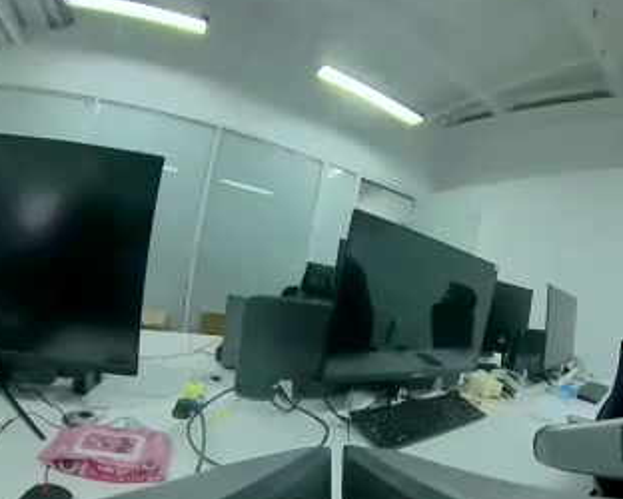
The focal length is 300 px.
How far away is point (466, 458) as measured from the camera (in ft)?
1.651

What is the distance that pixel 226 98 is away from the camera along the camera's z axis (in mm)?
3389

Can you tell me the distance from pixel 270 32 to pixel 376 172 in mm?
2355

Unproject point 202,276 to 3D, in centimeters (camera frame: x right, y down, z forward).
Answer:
(-117.3, 27.0, 320.2)

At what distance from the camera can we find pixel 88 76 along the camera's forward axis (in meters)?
2.704

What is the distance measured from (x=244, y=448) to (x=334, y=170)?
3.847 m

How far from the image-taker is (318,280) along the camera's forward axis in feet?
5.705

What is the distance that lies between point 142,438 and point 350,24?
4086 mm

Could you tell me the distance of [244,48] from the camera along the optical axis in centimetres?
347.4

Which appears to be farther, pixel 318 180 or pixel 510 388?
pixel 318 180

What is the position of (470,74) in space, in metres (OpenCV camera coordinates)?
(1.957, -2.310, 3.423)

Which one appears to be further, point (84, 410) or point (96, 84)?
point (96, 84)

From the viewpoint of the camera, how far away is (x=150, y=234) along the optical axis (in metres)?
0.483

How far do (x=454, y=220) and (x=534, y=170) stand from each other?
4.281 feet

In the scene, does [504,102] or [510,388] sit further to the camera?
[504,102]

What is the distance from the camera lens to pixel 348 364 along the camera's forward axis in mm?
639

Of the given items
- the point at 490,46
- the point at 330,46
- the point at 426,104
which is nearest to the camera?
the point at 490,46

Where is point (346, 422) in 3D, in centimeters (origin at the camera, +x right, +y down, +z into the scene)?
(7.8, 40.2, 63.2)

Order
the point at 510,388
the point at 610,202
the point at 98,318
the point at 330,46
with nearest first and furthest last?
the point at 98,318
the point at 510,388
the point at 610,202
the point at 330,46

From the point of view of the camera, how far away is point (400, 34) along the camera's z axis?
314.5 centimetres

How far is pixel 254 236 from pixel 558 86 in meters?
4.356

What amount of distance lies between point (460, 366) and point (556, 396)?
0.654 metres

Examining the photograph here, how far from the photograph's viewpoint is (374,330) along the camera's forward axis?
0.671m
